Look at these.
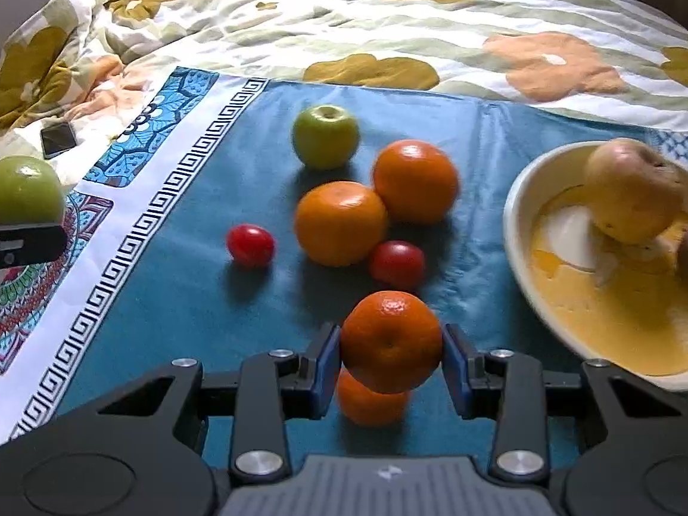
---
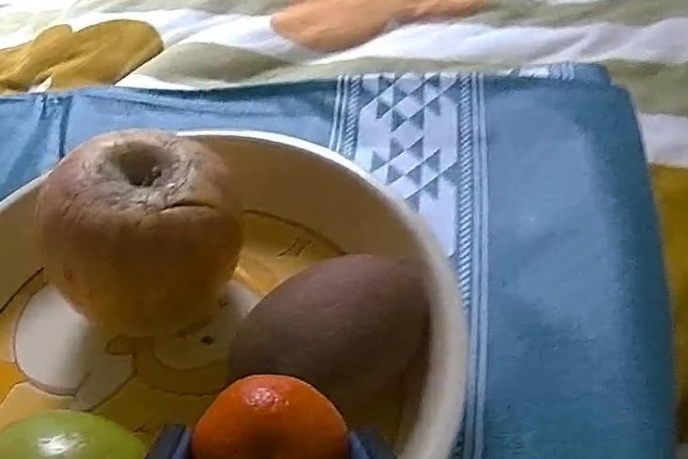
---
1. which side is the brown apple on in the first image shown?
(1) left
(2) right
2
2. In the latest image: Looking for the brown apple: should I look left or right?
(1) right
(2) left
2
